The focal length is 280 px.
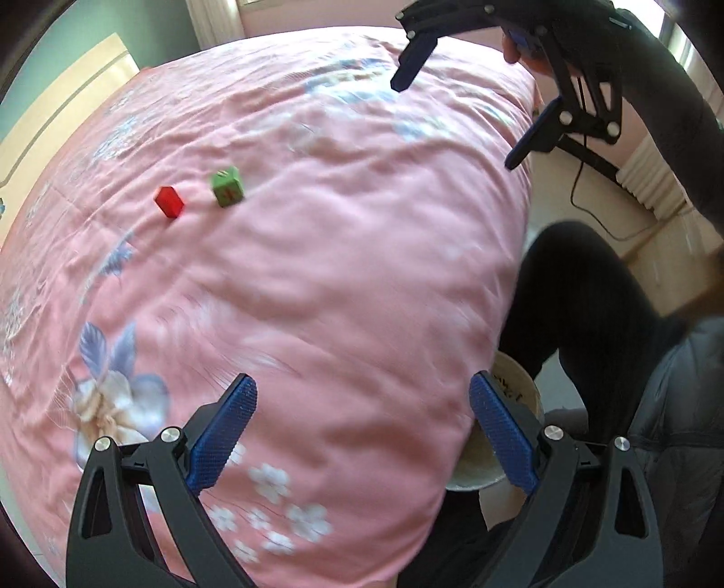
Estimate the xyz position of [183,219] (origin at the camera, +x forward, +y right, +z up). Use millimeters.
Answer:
(258, -208, 94)

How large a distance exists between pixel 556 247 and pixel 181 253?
495 mm

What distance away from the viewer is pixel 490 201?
24.9 cm

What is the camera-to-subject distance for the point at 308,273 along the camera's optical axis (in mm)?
212

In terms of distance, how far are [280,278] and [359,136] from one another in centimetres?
19.1

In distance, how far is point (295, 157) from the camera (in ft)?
0.918

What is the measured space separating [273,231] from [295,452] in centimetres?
18.3

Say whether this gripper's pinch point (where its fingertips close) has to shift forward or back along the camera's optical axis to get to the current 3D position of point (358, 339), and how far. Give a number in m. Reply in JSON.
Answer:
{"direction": "forward", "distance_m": 0.058}

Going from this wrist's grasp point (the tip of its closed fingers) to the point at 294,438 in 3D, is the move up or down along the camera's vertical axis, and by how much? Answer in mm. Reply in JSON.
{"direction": "down", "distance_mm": 56}

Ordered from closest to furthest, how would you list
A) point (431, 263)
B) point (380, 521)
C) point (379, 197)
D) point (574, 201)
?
1. point (380, 521)
2. point (431, 263)
3. point (379, 197)
4. point (574, 201)

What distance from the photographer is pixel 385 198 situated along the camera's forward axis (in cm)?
24.1

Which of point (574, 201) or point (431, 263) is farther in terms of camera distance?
point (574, 201)

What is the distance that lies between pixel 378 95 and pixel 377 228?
25.0 cm

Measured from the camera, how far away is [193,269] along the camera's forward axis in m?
0.228

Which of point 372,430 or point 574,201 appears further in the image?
point 574,201

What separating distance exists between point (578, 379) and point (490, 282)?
312mm

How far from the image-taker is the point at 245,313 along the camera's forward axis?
204 mm

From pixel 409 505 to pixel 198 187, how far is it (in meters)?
0.394

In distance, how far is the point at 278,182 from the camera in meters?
0.264

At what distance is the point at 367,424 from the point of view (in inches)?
6.66

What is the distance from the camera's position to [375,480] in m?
0.160

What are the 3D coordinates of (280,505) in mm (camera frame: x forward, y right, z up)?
(145, -58, -140)

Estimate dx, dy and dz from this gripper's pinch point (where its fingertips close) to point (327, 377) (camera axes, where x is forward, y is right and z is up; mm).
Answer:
(49, -25, -16)

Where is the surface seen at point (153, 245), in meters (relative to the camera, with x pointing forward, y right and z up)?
(0.243, -0.241, 0.063)

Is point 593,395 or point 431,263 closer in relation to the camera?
point 431,263

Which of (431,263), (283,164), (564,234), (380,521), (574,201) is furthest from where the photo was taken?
(574,201)

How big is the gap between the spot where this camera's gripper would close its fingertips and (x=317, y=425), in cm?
6.7
